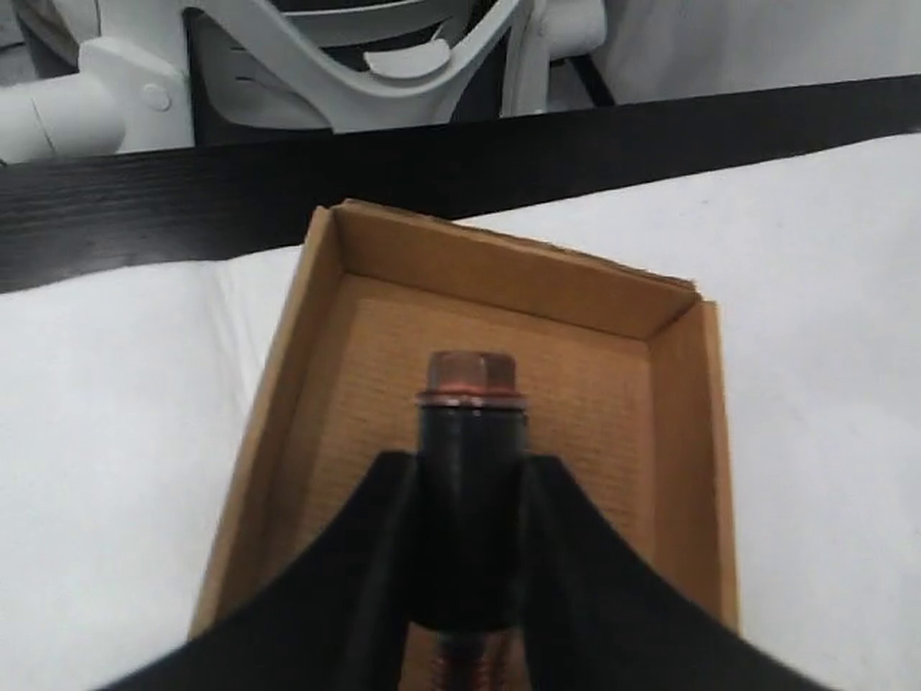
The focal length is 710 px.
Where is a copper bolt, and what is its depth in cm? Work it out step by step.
Location: (465, 377)
Edge pixels: (428, 377), (515, 380)
Size in pixels = √((515 − 428)² + (380 − 377)²) = 87 px
Physical size ≈ 1.4 cm
Distance from the camera = focal length × physical size / size in pixels = 710 × 1.4 / 87 = 11.4 cm
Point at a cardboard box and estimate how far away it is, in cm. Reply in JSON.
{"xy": [615, 344], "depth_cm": 29.3}
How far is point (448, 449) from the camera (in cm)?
11.0
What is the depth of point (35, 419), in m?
0.238
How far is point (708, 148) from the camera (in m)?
0.363
